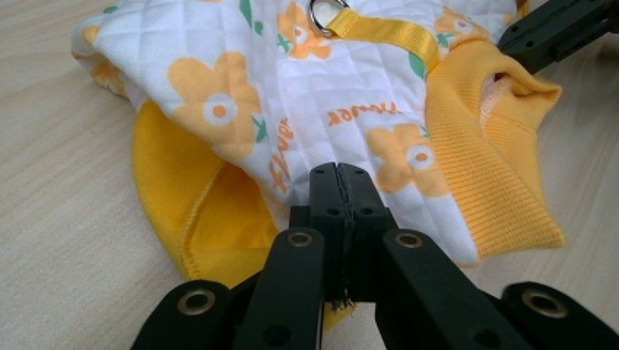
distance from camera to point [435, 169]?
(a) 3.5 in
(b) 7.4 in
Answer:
(a) 3.5 in
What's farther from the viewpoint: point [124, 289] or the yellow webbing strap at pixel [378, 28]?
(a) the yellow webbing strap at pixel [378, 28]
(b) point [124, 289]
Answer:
(a) the yellow webbing strap at pixel [378, 28]
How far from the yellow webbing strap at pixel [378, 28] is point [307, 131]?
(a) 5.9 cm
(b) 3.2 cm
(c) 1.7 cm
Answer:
(a) 5.9 cm
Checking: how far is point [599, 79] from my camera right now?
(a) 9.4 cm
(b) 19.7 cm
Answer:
(b) 19.7 cm
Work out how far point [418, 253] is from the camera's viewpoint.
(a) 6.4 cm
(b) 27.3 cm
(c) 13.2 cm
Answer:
(a) 6.4 cm
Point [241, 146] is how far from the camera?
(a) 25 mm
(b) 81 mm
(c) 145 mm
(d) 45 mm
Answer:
(b) 81 mm
